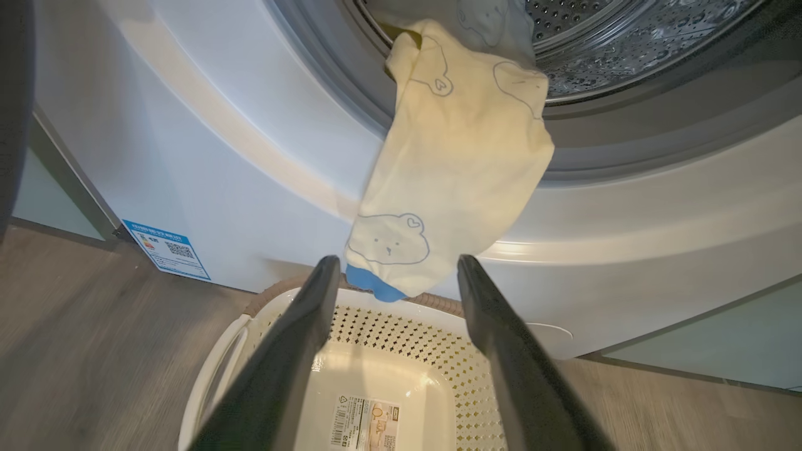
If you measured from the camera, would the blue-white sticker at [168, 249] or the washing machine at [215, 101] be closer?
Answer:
the washing machine
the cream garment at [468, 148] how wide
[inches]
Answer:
roughly 4.1 inches
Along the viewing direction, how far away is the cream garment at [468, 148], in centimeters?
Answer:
roughly 18.9 centimeters
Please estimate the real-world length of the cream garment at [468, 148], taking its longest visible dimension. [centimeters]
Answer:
roughly 19.2 centimeters
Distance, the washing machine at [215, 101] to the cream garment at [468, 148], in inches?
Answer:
roughly 6.3 inches
